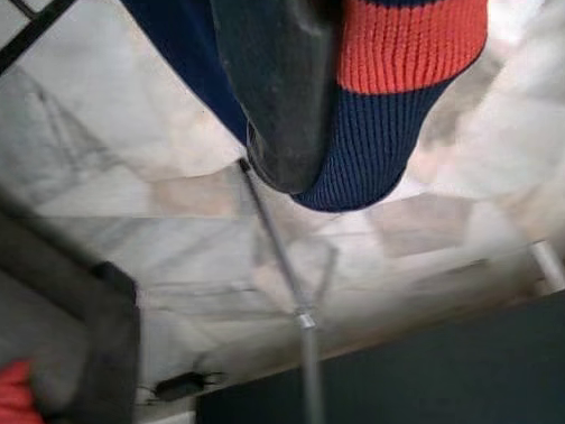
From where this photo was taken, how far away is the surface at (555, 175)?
That's 104.1 centimetres.
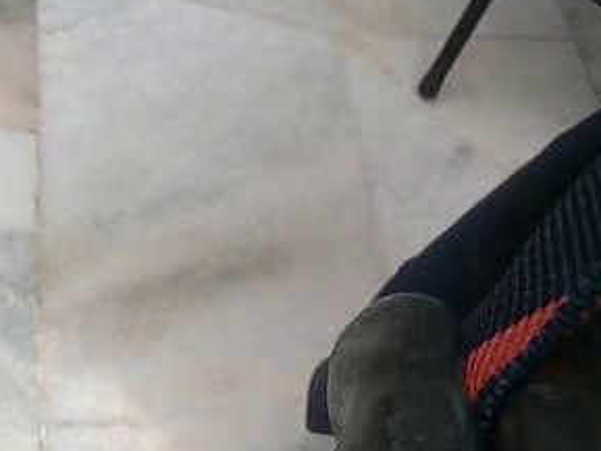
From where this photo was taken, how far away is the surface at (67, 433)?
That's 65.5 centimetres.
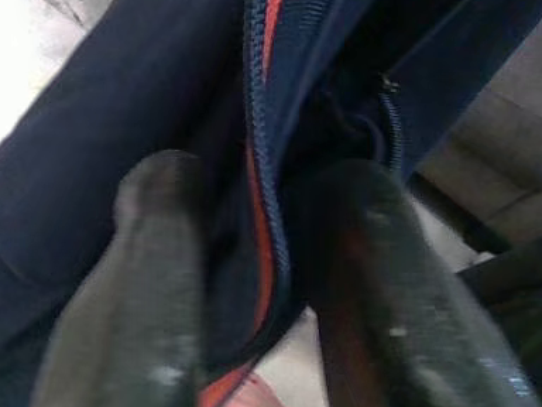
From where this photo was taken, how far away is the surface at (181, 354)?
That's 6.5 centimetres.
